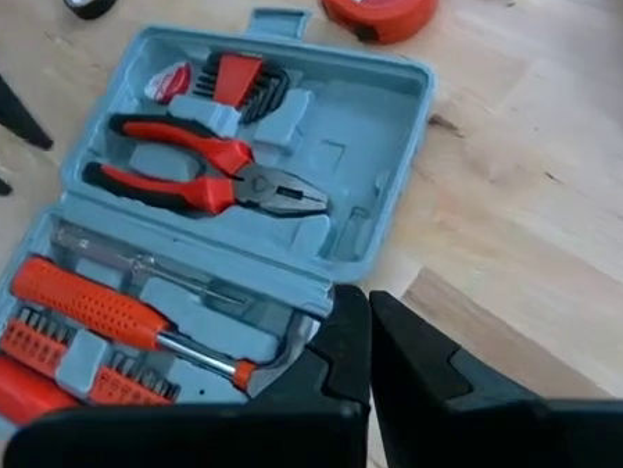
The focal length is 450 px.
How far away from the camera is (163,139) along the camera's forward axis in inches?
10.81

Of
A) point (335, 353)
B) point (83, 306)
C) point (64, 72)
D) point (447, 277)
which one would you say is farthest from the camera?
point (64, 72)

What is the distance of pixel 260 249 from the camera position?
0.23m

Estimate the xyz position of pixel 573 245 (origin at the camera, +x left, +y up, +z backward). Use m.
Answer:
(-0.122, -0.005, -0.205)

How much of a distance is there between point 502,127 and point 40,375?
0.28 m

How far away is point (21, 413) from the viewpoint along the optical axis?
236mm

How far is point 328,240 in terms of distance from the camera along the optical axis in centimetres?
22.5

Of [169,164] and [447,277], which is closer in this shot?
[447,277]

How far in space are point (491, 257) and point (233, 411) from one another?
7.93 inches

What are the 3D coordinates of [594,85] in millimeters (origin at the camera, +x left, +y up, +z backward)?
(-146, 77, -226)

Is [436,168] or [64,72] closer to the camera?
[436,168]

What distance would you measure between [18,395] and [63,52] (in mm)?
263

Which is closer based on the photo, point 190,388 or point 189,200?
point 190,388

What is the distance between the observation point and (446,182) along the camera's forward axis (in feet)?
0.77

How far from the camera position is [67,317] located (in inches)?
9.91

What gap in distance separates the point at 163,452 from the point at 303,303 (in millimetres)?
178

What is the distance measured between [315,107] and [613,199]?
16.1 centimetres

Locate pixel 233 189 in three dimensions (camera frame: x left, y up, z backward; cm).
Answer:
(4.2, 2.4, -24.8)

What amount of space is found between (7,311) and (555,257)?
295 millimetres

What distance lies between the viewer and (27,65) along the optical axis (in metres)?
0.37

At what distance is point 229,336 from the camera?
0.22 meters

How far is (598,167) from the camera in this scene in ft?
0.70

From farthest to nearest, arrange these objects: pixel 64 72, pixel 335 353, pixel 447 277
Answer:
pixel 64 72
pixel 447 277
pixel 335 353
